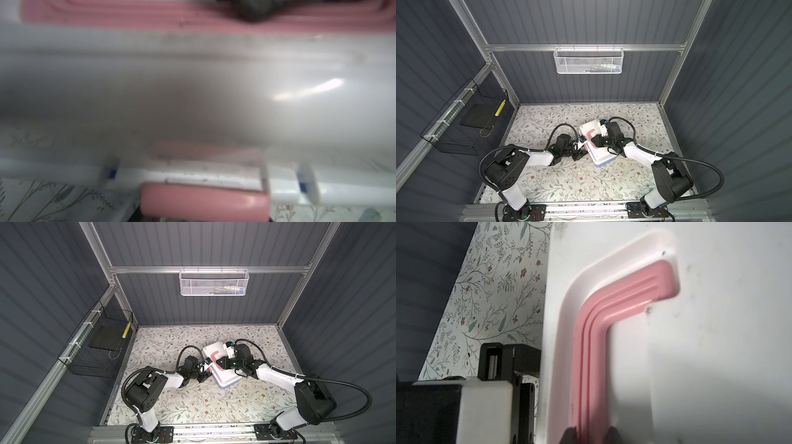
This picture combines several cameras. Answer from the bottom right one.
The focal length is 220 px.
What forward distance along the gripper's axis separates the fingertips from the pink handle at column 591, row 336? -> 3.0 centimeters
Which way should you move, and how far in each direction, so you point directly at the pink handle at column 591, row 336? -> right 0.1 centimeters and up 3.1 centimeters
